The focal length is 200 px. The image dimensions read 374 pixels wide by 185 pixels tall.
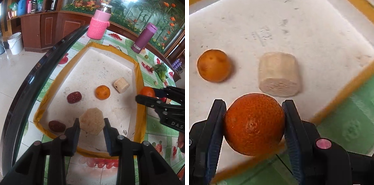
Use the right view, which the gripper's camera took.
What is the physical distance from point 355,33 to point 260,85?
5.28 inches

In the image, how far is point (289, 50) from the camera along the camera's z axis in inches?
8.30

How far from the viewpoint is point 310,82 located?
0.200 metres

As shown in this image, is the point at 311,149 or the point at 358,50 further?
the point at 358,50

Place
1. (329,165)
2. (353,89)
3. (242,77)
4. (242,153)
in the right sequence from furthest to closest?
(242,77)
(353,89)
(242,153)
(329,165)

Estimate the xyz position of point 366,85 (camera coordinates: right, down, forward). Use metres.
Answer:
(0.093, -0.004, 0.205)

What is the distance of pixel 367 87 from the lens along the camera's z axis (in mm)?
205

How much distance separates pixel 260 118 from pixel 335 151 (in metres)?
0.042

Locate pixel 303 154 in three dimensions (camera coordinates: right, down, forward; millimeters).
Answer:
(10, 26, 81)

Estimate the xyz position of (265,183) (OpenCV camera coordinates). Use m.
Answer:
(-0.011, 0.082, 0.167)

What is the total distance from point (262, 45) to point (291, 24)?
44 mm

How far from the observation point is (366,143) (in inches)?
7.25

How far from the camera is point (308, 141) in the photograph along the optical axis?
88 mm

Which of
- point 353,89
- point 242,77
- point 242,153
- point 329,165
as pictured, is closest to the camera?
point 329,165

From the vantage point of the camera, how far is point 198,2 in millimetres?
209

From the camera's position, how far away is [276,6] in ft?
0.755

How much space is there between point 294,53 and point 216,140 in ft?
0.461

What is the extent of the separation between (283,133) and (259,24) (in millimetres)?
149

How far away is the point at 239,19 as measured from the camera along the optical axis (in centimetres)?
22.0

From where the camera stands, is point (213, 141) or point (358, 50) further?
point (358, 50)

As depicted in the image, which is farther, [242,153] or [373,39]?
[373,39]

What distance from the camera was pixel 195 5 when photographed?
0.211m
